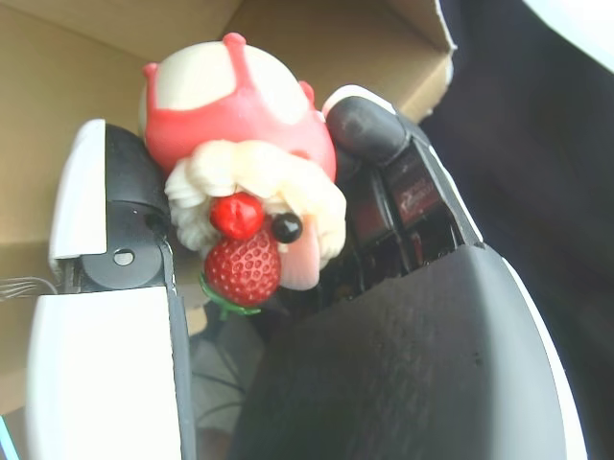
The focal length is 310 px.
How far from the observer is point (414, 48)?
18.6cm

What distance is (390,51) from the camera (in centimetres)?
19.4

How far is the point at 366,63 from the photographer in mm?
202
